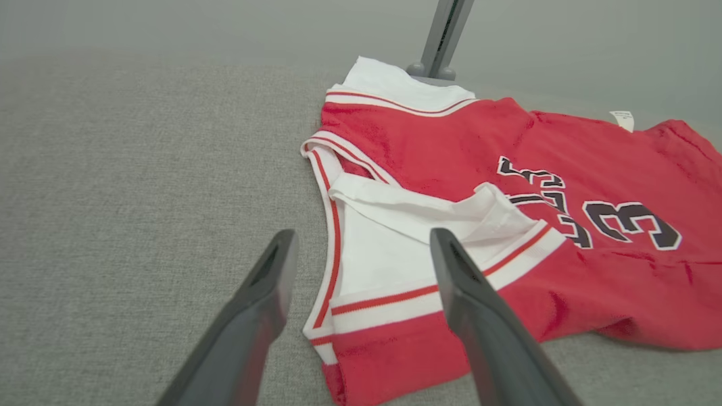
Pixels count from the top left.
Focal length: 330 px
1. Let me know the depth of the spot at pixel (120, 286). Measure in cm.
16.9
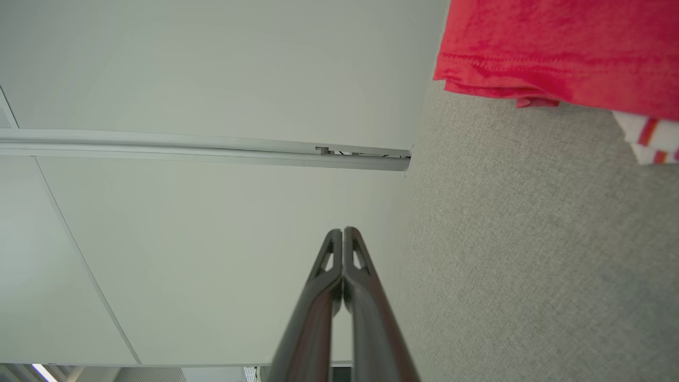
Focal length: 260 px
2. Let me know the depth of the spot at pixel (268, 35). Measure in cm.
49.2
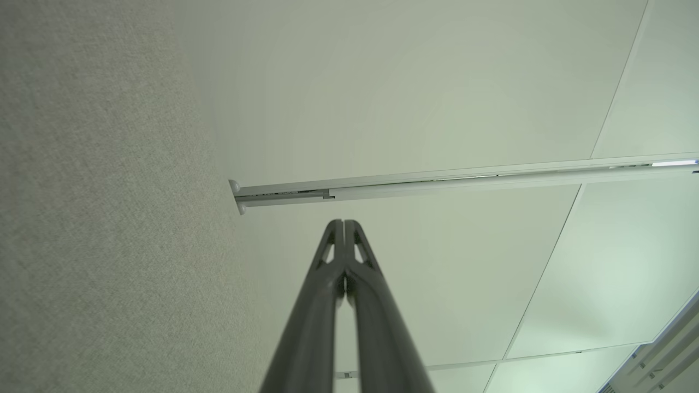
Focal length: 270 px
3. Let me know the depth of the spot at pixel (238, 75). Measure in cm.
60.2
